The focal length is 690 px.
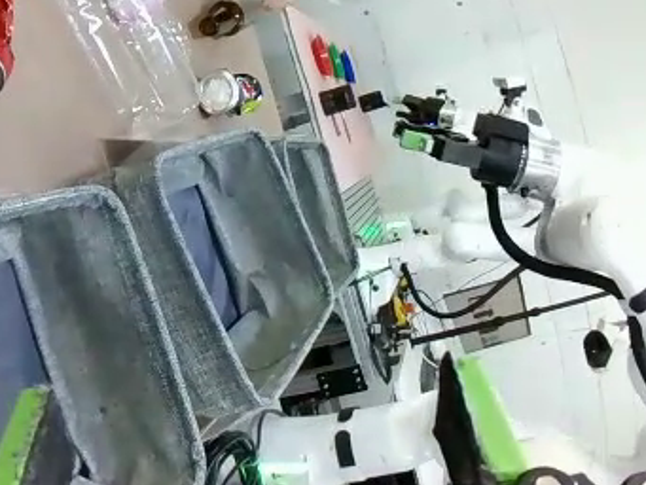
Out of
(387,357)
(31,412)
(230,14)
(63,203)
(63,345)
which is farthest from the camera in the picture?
(387,357)

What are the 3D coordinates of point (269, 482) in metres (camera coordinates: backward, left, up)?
(-1.027, 0.075, -0.375)

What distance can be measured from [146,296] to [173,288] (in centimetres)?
5.7

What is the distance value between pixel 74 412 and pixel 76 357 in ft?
0.131

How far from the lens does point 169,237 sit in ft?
1.631

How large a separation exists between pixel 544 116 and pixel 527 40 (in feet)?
1.318

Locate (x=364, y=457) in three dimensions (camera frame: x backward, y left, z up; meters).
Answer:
(-1.024, -0.070, -0.330)

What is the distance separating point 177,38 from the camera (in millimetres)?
796

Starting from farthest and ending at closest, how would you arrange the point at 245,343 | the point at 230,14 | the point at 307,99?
the point at 307,99 > the point at 230,14 > the point at 245,343

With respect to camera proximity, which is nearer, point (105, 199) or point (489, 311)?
point (105, 199)

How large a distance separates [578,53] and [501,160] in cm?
283.9

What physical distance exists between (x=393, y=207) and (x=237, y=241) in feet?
9.712

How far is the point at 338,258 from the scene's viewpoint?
113.9cm

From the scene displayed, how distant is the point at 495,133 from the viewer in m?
0.862

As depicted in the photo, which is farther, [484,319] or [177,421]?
[484,319]

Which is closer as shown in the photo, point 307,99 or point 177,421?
point 177,421

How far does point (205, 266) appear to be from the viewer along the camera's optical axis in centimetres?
72.9

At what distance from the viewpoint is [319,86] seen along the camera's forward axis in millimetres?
2192

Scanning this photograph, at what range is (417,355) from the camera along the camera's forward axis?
2.768 meters

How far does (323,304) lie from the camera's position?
0.768 meters

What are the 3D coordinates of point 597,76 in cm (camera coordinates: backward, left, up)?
(-332.5, -145.4, 83.5)

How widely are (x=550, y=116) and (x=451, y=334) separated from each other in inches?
52.62

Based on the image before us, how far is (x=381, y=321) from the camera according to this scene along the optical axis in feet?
7.861
